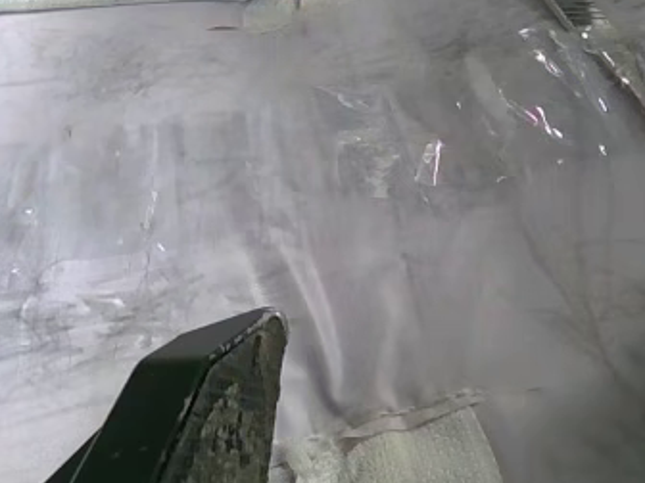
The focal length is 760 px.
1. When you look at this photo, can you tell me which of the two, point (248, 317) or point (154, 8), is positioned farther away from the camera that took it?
Point (154, 8).
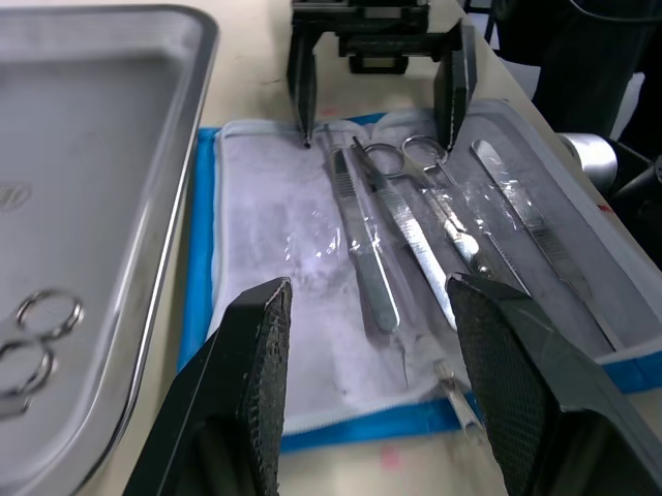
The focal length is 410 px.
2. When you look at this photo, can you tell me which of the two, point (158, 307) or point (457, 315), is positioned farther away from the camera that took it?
Point (158, 307).
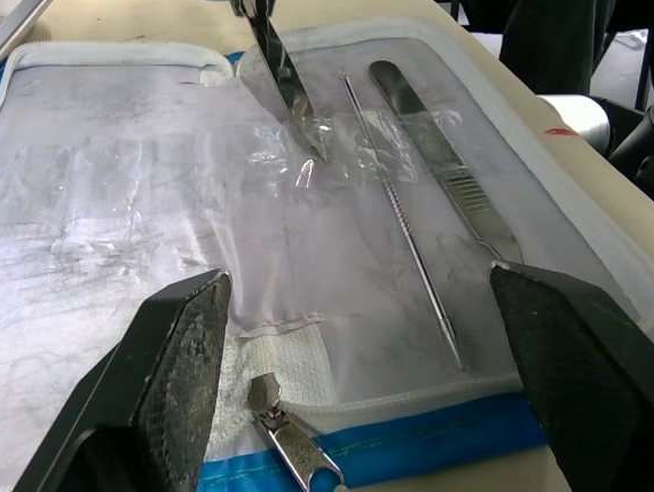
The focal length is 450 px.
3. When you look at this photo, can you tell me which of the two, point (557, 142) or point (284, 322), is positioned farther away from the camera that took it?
Point (557, 142).
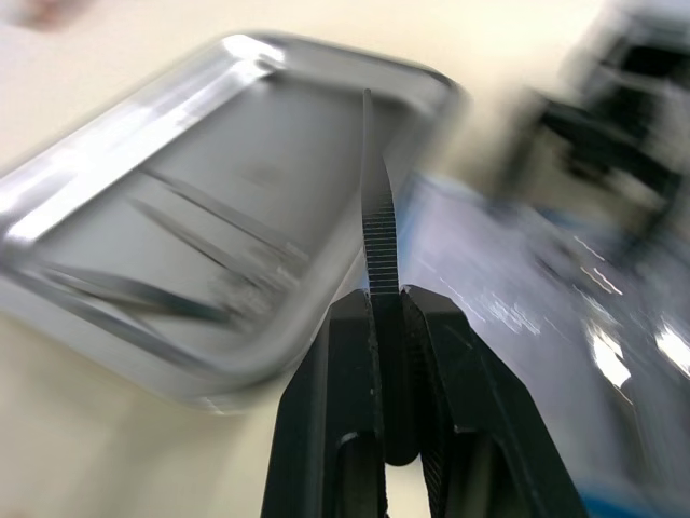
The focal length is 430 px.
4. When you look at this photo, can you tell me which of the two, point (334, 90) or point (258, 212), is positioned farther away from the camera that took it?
Point (334, 90).
